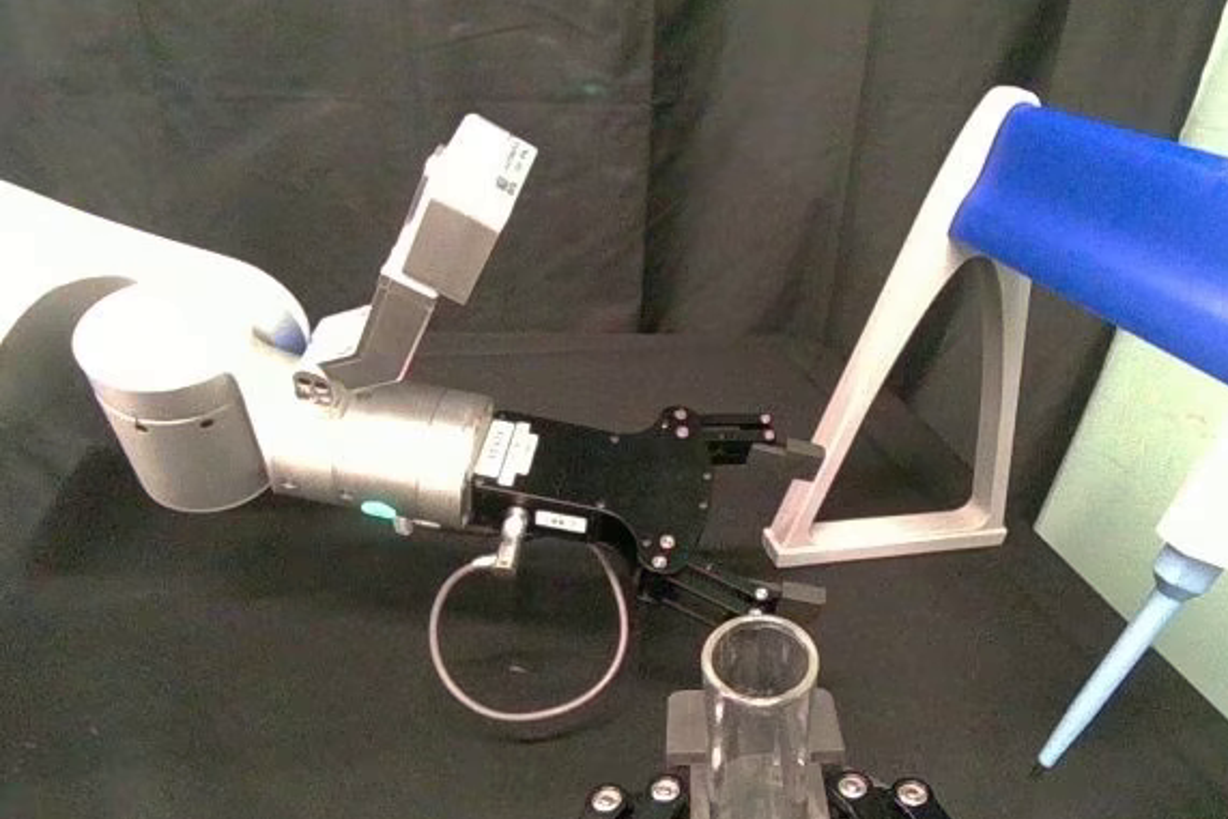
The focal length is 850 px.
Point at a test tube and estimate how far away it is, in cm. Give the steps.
Location: (758, 658)
Edge pixels: (708, 752), (807, 752)
Span in pixels = 807 - 708 = 99 px
Physical span ≈ 1.6 cm
Distance = focal length * physical span / span in pixels = 850 * 1.6 / 99 = 13.7 cm
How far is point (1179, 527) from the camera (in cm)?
26.2
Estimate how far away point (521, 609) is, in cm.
45.1
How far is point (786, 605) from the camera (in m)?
0.346
